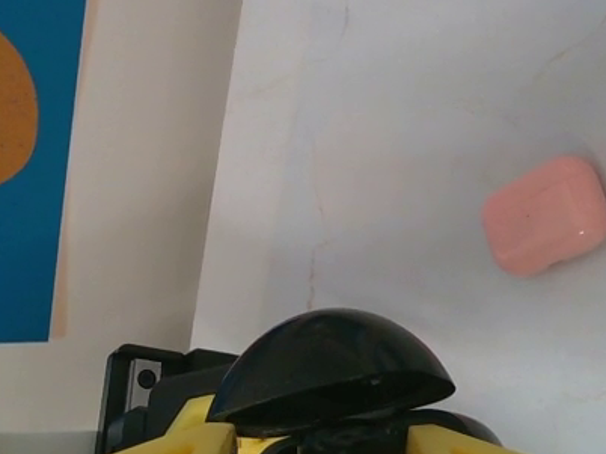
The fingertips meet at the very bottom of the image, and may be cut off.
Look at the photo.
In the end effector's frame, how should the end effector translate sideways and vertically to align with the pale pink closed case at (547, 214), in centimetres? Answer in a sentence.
You'd move 10.0 centimetres to the right and 3.5 centimetres down.
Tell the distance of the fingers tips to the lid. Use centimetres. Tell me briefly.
Around 1.5 centimetres, I'd say.
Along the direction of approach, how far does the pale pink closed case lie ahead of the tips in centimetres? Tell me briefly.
Close to 17.1 centimetres.
